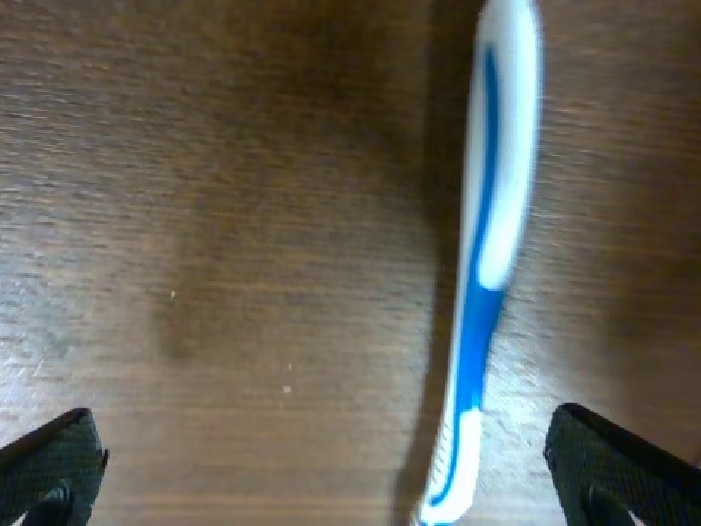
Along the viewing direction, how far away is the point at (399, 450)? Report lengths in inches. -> Approximately 4.9 inches
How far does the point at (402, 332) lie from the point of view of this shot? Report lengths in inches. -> Approximately 4.2 inches
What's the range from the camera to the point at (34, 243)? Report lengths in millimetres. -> Approximately 92 millimetres
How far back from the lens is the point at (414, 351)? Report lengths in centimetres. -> Approximately 11.0 centimetres
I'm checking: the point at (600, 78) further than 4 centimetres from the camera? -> Yes
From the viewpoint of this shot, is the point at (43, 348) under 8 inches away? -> Yes
